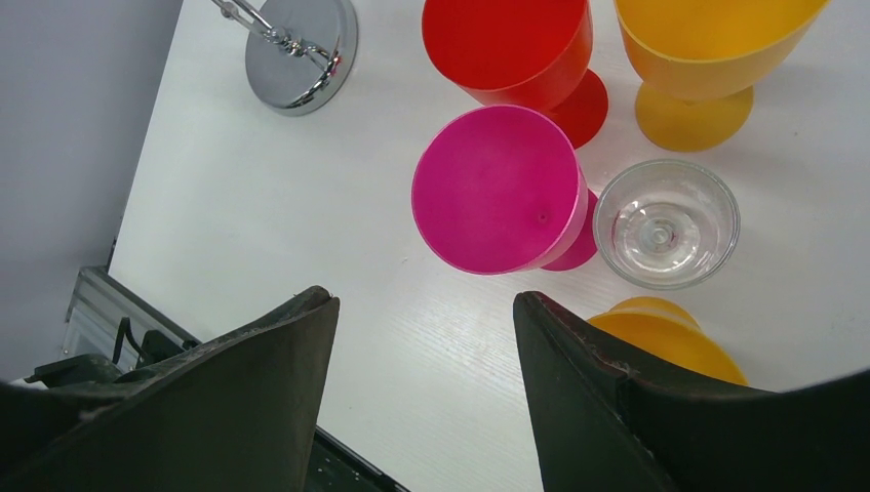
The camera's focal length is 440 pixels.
If the camera rolled a full turn around its lens axis, which side of the image would the yellow goblet at (x=705, y=45) be on, left or right?
Answer: right
Looking from the bottom of the picture upward, is the yellow goblet at (x=705, y=45) seen later than the pink cup at (x=503, y=199)?
Answer: yes
In a left-right flipped copy of this picture, which side would the yellow goblet at (x=705, y=45) be on relative to the pink cup at (x=503, y=199), right or left?
Answer: left
